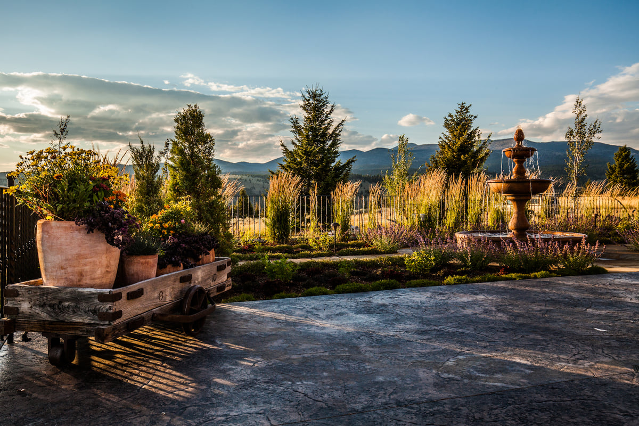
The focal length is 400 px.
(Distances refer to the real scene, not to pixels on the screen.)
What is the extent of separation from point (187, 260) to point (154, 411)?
162 centimetres

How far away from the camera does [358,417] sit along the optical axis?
193 cm

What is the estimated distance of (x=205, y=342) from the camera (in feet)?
9.90

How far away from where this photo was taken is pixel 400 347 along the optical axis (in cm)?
287

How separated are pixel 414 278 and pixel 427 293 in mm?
1064

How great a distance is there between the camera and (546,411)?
199 cm

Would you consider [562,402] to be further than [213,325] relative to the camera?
No

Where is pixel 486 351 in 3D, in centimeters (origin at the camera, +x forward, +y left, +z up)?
(281, -118, -97)

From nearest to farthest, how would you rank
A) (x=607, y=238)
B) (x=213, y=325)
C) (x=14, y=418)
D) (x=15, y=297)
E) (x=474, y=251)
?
(x=14, y=418) → (x=15, y=297) → (x=213, y=325) → (x=474, y=251) → (x=607, y=238)

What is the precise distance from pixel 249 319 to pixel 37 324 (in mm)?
1606

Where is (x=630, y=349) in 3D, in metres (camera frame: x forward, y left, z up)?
(2.86, -2.22, -0.97)

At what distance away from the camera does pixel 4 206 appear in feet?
10.3

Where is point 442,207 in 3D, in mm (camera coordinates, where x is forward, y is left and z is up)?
(10602, -3266, 148)

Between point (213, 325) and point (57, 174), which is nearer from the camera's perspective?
point (57, 174)

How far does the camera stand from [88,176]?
8.71ft

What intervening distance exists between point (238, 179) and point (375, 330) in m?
5.97

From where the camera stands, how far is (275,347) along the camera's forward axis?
2861 millimetres

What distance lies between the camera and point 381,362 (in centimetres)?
260

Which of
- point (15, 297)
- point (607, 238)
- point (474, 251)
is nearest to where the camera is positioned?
point (15, 297)

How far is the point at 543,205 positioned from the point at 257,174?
5736cm

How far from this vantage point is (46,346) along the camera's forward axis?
296 cm

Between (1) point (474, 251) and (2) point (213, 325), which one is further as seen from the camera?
(1) point (474, 251)

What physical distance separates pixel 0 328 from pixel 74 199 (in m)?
0.90
